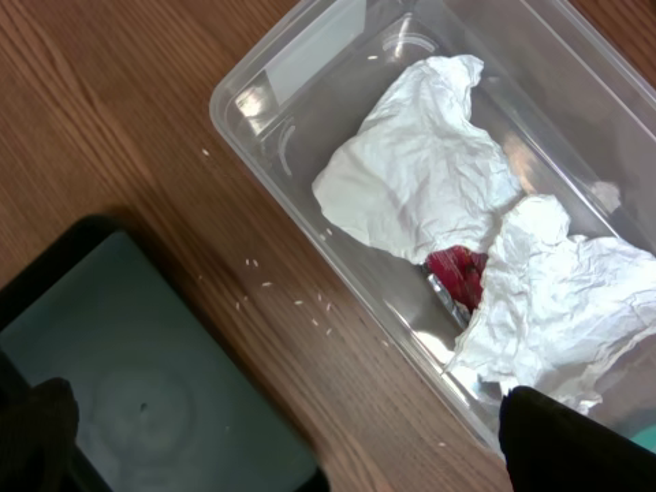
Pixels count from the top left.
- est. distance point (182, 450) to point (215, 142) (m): 0.25
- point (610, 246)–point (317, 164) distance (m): 0.22
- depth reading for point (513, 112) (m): 0.34
